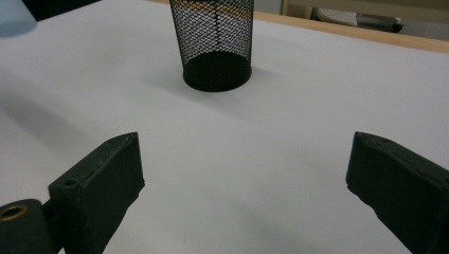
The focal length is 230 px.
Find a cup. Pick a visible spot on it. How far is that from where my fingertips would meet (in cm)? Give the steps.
Where the fingertips would meet: at (242, 140), depth ≈ 11.2 cm
Cup: at (215, 42), depth ≈ 21.6 cm
Ahead = object depth − fingertip depth = 21.6 − 11.2 = 10.4 cm
Right of the fingertips ≈ -1.7 cm
Down from the fingertips ≈ -8.6 cm
Straight-line distance = √(ahead² + right² + down²) = √(10.4² + (-1.7)² + (-8.6)²) = 13.6 cm
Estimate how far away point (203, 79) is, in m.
0.249
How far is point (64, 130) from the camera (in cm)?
22.1
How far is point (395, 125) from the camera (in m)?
0.205
